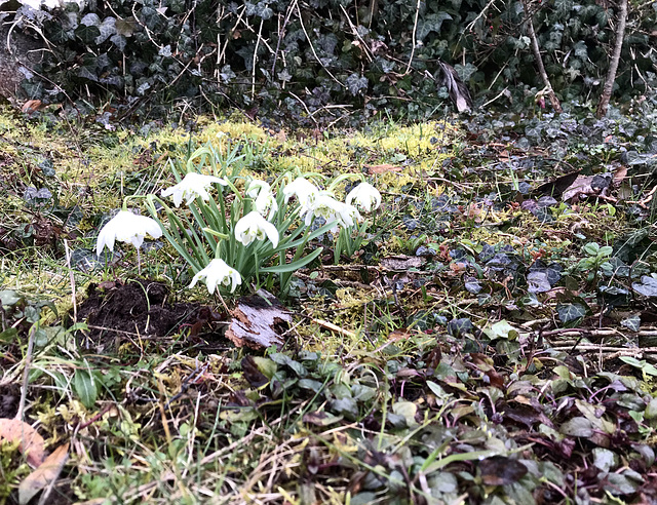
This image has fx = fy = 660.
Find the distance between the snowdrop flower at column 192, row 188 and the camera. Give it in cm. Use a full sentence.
Seen from the camera, the snowdrop flower at column 192, row 188 lies at a depth of 35.4 cm.
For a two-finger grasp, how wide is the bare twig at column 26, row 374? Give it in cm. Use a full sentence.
The physical width of the bare twig at column 26, row 374 comes out to 0.3 cm.
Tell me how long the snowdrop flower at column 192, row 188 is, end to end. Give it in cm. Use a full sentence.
The real-world length of the snowdrop flower at column 192, row 188 comes to approximately 3.3 cm.
